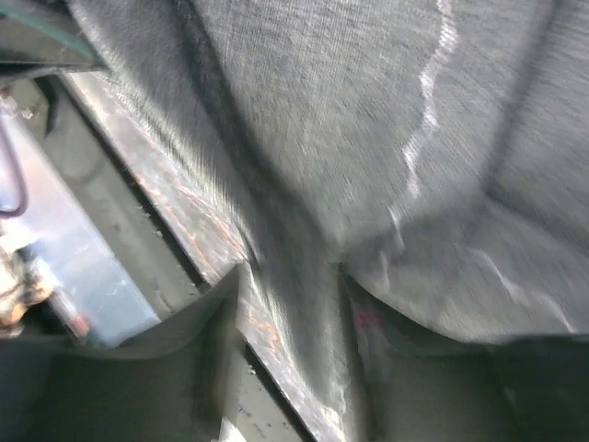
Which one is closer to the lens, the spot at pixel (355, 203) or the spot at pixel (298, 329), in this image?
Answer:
I'd say the spot at pixel (355, 203).
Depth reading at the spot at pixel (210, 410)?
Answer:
3.0 in or so.
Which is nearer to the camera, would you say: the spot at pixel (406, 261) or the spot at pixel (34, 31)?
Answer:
Closer: the spot at pixel (34, 31)
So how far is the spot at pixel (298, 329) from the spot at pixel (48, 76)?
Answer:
approx 10.7 in
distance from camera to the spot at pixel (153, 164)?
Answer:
Approximately 9.3 in.
